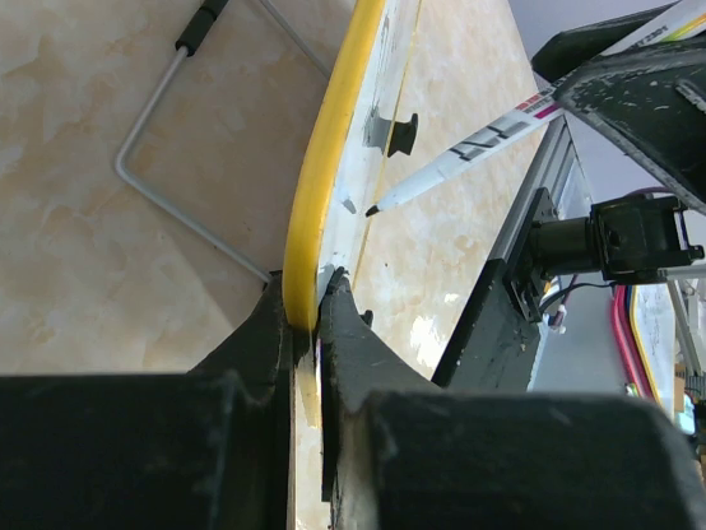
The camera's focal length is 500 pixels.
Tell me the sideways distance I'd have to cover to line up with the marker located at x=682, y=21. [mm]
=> Right by 115 millimeters
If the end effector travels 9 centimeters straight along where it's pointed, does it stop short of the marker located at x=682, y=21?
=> No
